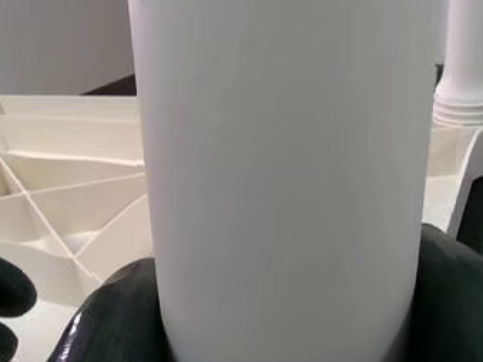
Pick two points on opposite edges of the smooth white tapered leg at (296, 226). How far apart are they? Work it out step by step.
Actual size ≈ 3.2 cm
Endpoints: (153, 226), (418, 226)
Size in pixels = 418 - 153 = 265 px
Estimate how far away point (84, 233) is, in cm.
33.2
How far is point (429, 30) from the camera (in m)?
0.064
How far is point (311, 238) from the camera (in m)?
0.062
